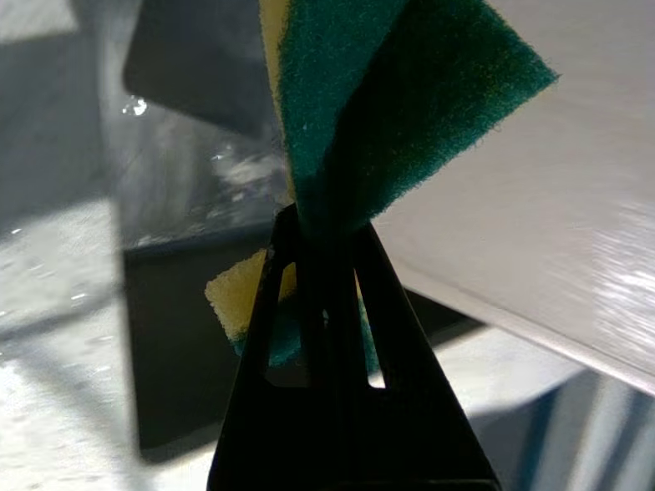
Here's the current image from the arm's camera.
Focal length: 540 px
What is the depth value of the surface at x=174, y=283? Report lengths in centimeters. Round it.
It's 41 cm away.

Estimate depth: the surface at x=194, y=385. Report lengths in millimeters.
I'd estimate 311 mm.

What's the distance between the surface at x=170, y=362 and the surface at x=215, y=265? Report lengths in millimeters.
Looks like 128 mm.

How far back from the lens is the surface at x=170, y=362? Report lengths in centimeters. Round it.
33 cm from the camera.

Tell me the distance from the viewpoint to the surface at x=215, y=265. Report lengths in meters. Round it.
The camera is 0.44 m from the surface at x=215, y=265.

